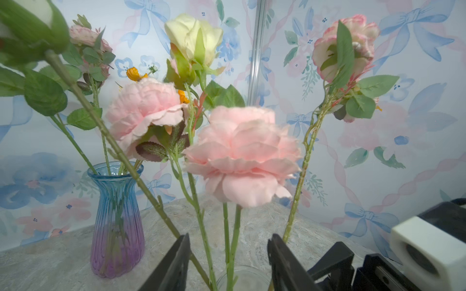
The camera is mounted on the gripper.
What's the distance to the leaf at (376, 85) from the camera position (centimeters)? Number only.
24.1
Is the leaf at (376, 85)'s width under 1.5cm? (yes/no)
No
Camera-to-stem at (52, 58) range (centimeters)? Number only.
10.0
